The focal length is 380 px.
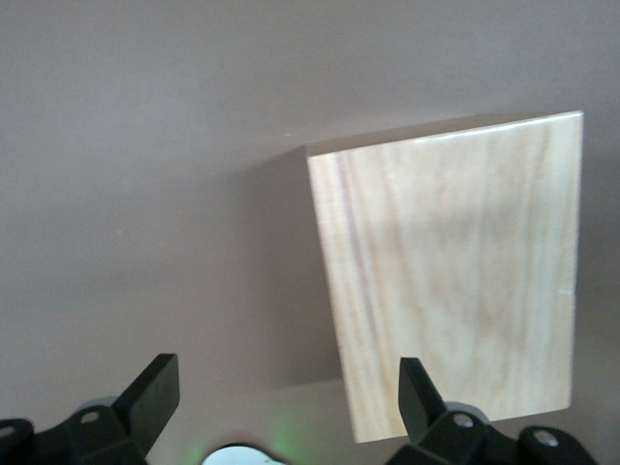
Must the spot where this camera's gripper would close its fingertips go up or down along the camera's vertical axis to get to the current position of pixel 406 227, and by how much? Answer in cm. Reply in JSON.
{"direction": "up", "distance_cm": 7.2}

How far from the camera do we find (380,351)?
0.412m

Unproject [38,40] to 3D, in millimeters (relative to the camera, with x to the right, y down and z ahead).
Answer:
(-369, -264, 500)

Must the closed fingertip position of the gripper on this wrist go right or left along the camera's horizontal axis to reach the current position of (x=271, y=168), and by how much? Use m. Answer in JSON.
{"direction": "left", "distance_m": 0.051}

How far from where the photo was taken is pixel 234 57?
0.514 metres

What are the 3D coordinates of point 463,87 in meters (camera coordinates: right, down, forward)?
(0.216, -0.214, 0.535)

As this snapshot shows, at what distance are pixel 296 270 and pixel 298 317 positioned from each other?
8.4 centimetres

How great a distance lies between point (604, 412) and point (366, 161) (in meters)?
0.740

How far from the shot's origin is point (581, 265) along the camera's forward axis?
24.65 inches

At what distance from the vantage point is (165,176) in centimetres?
55.7

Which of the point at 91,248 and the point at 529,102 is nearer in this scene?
the point at 529,102

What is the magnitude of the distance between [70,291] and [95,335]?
0.285 feet

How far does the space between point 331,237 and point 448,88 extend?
32.0 centimetres

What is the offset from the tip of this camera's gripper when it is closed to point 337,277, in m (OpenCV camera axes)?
(0.035, -0.020, 0.221)

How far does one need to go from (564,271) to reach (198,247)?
48.8cm

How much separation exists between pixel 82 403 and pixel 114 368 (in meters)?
0.098

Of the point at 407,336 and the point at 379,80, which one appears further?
the point at 379,80

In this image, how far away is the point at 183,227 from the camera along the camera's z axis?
22.85 inches

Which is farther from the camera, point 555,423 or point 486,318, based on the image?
point 555,423

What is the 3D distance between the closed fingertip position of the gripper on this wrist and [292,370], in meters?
0.526

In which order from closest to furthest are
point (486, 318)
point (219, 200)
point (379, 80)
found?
point (486, 318) → point (379, 80) → point (219, 200)

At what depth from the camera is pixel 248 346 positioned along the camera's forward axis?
2.111 ft

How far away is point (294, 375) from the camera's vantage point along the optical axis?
0.663 m

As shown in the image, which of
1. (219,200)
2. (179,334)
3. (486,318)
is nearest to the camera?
(486,318)

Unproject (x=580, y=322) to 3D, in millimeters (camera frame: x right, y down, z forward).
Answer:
(473, 151, 657)

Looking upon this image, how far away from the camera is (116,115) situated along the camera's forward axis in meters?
0.530

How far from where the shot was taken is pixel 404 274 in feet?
1.267
